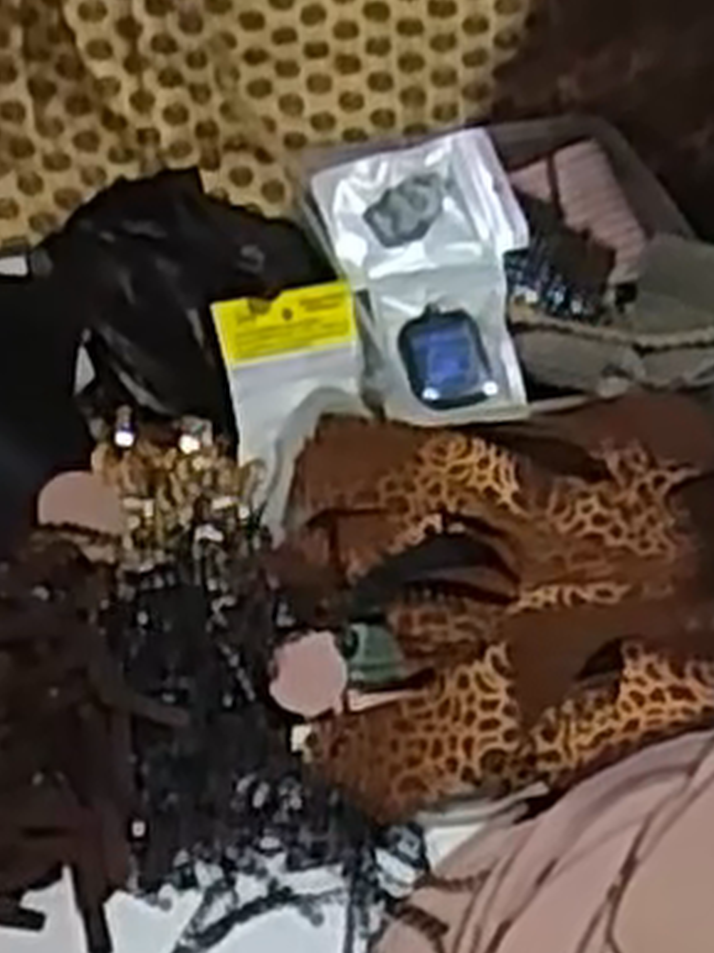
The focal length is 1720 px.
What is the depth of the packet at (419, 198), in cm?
89.1
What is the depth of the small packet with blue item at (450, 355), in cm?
85.0
